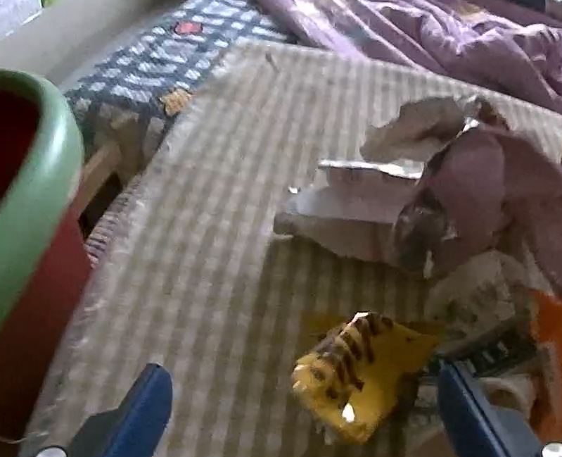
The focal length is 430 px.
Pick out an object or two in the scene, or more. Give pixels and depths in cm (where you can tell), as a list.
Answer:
- checked mat (205, 251): 19.4 cm
- purple duvet (486, 24)
- yellow wrapper (366, 370): 13.2 cm

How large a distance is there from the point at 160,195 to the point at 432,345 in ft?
0.480

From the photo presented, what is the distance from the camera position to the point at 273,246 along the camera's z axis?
0.200 m

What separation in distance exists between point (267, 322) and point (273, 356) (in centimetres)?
1.5

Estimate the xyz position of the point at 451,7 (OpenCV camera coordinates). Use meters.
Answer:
(0.540, -0.728, 1.199)

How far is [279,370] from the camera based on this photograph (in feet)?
0.528

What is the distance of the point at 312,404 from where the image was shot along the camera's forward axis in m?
0.118

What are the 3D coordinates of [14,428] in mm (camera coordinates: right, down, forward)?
(-106, 75, 133)

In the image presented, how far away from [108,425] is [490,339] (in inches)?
4.83

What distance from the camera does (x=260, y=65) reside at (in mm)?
305

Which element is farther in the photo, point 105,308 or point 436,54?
point 436,54

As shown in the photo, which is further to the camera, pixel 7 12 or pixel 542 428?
pixel 7 12

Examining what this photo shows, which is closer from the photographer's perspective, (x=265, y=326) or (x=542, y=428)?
(x=542, y=428)

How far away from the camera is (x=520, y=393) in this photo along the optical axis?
0.118 m

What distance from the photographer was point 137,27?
6.890 feet

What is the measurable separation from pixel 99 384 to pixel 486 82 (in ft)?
3.227

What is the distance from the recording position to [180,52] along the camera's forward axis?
37.48 inches

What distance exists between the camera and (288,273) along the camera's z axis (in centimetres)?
19.1
